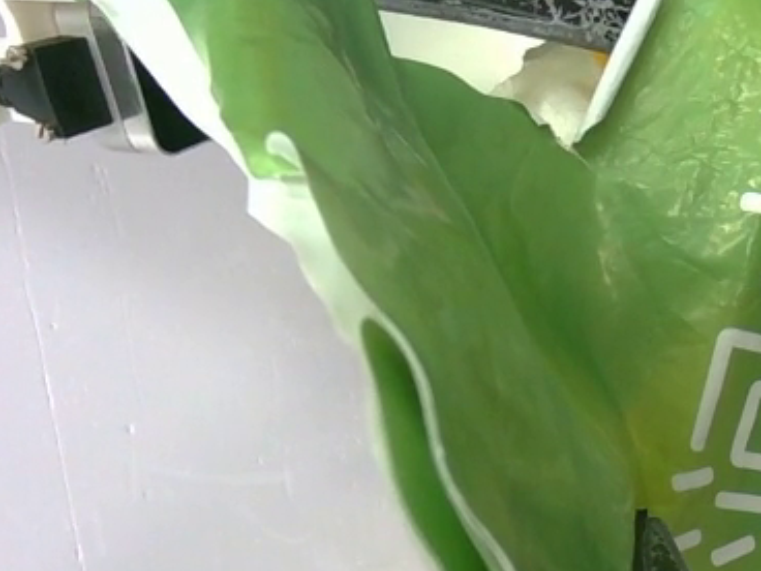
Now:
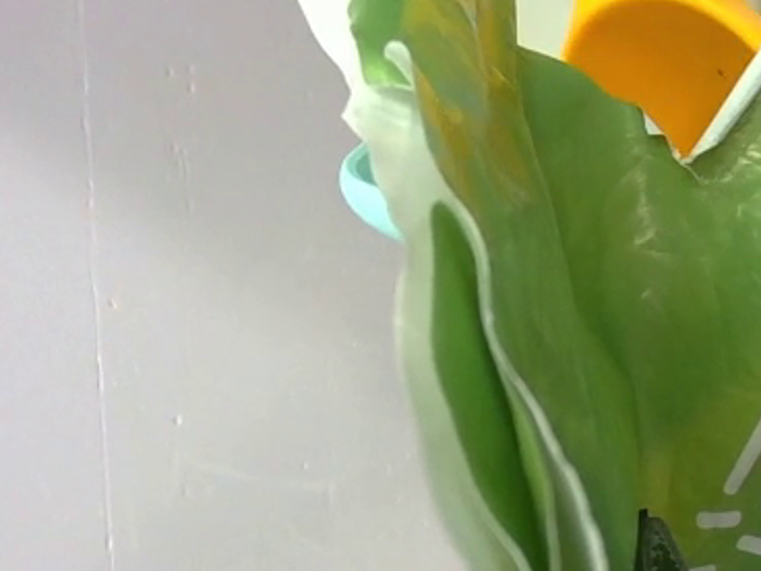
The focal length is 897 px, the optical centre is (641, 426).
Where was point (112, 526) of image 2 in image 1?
[80, 536]
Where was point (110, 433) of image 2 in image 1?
[66, 448]
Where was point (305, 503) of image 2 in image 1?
[263, 496]
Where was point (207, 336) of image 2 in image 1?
[150, 346]
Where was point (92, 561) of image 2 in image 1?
out of view
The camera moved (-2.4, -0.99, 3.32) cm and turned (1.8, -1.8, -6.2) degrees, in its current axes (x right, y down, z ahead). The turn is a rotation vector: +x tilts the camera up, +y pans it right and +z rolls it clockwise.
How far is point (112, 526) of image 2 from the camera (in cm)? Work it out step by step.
In image 1: (80, 536)
Lens distortion: small
Corrected for the turn = (80, 536) rotated by (-1.8, 1.8, 6.2) degrees = (107, 503)
Disparity in y = 503 - 526 = -23 px
Pixels from centre = 503 - 426 = 77 px
Depth = (focal length * move down - pixels from centre * move ahead) / disparity = (897 * (-0.99) - 77 * 3.32) / (-23) = (-888.03 - 255.64) / (-23) = -1143.67 / (-23) = 49.7 cm
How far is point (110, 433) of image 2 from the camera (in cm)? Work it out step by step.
In image 1: (66, 448)
Lens distortion: small
Corrected for the turn = (66, 448) rotated by (-1.8, 1.8, 6.2) degrees = (104, 416)
Disparity in y = 416 - 433 = -17 px
Pixels from centre = 416 - 426 = -10 px
Depth = (focal length * move down - pixels from centre * move ahead) / disparity = (897 * (-0.99) - (-10) * 3.32) / (-17) = (-888.03 - (-33.2)) / (-17) = -854.83 / (-17) = 50.3 cm
